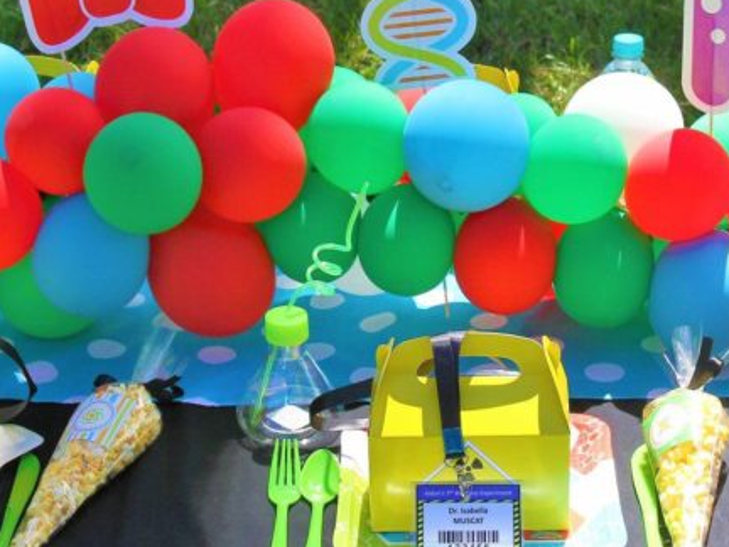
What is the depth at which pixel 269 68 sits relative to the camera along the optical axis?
238 centimetres

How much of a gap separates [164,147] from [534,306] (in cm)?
70

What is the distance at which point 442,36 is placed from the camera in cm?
267

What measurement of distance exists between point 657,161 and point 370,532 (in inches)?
28.3

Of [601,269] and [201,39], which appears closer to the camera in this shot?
[601,269]

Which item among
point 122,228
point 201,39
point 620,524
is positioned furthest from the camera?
point 201,39

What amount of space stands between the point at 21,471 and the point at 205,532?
0.98 ft

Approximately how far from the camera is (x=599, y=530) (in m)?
2.02

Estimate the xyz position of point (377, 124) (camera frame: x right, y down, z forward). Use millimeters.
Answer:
(20, -232, 2331)

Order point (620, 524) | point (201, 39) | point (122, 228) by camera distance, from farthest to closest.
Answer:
point (201, 39) → point (122, 228) → point (620, 524)

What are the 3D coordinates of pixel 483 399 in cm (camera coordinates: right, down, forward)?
(16, 17, 200)

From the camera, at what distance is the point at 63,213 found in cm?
242

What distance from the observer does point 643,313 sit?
252 cm

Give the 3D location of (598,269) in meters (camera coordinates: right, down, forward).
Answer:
(0.37, -0.01, 2.38)

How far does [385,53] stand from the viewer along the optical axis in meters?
2.68

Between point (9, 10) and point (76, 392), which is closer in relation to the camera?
point (76, 392)

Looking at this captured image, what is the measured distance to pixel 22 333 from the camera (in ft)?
8.64

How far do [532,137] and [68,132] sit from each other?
726 mm

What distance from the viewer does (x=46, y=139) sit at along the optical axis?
7.76 feet

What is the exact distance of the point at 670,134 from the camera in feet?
7.52

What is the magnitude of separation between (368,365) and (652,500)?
590mm

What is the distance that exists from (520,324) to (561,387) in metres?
0.57

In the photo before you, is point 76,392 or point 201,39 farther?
point 201,39
